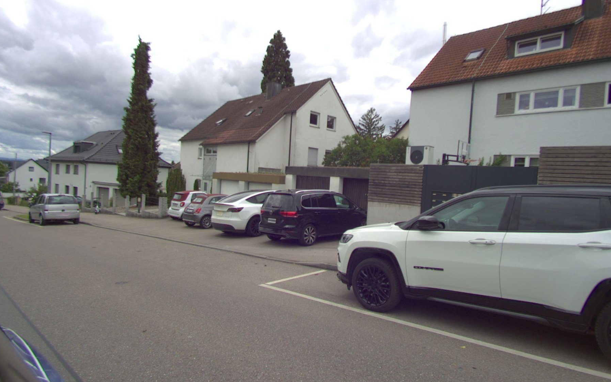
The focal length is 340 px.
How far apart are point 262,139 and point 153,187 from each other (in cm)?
990

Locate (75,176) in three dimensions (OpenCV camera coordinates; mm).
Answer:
(-29884, -1854, 43952)

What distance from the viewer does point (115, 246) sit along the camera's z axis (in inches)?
402

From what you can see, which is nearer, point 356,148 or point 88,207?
point 356,148

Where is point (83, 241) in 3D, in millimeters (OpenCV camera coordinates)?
(-7264, 1600, 11098)

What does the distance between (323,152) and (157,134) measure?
13.0 metres

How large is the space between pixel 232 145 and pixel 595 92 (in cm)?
2037

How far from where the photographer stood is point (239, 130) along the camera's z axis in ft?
86.2

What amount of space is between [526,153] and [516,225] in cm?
1374

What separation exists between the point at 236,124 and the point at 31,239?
1802 centimetres

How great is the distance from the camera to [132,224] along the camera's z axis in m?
17.1

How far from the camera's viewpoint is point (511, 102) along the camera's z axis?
15328mm

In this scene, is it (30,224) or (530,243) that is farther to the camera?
(30,224)

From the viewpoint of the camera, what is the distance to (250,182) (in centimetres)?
1895

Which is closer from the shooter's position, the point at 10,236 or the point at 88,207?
the point at 10,236

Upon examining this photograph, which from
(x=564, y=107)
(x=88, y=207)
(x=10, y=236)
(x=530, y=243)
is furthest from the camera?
(x=88, y=207)

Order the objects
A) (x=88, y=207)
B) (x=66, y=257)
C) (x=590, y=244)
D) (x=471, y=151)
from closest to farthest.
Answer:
(x=590, y=244)
(x=66, y=257)
(x=471, y=151)
(x=88, y=207)

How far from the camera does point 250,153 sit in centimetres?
2342

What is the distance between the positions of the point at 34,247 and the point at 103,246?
1710 mm

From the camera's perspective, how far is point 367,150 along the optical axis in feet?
65.9

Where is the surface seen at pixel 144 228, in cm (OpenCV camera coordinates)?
(-737, 165, 1551)

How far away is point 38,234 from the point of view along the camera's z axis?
13.1 m

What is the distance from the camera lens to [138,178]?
2514 centimetres
